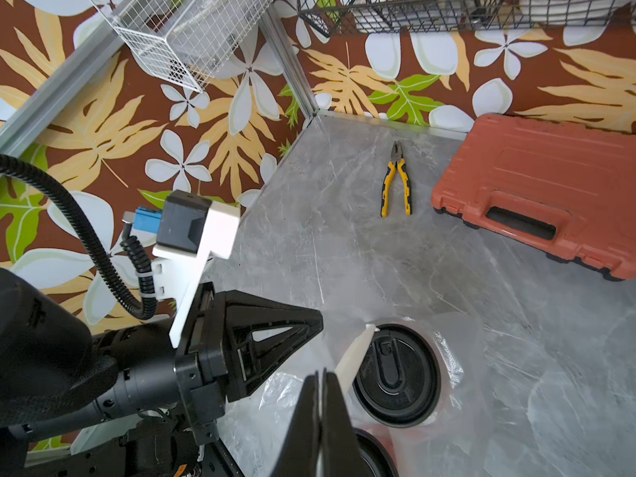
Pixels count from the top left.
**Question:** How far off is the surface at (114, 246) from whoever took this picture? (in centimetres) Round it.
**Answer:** 55 centimetres

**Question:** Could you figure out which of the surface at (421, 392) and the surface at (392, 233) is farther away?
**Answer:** the surface at (392, 233)

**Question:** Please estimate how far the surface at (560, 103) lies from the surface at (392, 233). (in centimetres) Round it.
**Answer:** 32 centimetres

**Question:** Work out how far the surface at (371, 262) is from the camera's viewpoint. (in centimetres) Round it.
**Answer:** 52 centimetres

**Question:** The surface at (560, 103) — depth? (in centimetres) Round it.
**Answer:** 43 centimetres

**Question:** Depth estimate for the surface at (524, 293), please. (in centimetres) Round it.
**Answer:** 40 centimetres

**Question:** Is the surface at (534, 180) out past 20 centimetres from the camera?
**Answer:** yes

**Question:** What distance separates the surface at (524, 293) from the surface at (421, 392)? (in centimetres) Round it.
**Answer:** 26 centimetres

